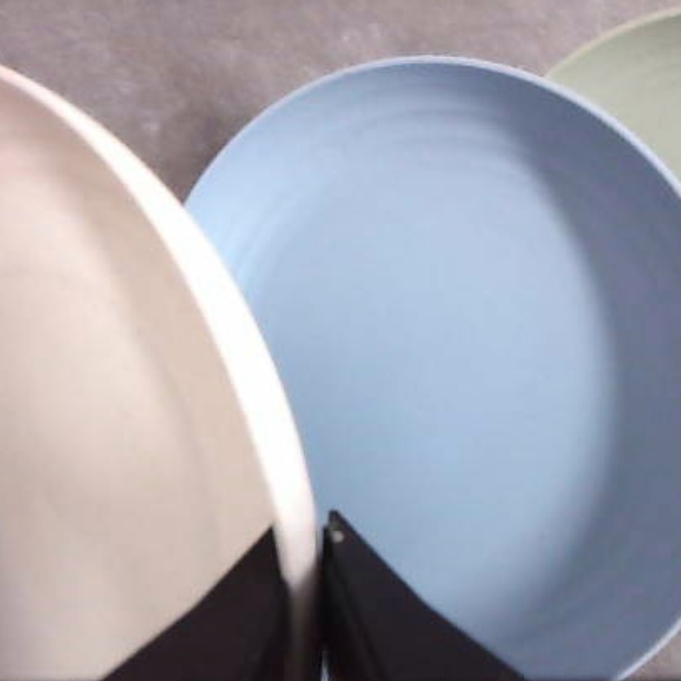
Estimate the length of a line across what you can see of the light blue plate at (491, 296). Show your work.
True size ≈ 18.1 cm
Edge pixels: (383, 62), (640, 662)
Size in the image = √((640 − 383)² + (662 − 62)²) = 653 px
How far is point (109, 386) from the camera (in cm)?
15.9
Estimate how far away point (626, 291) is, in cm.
21.3
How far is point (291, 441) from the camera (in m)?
0.110
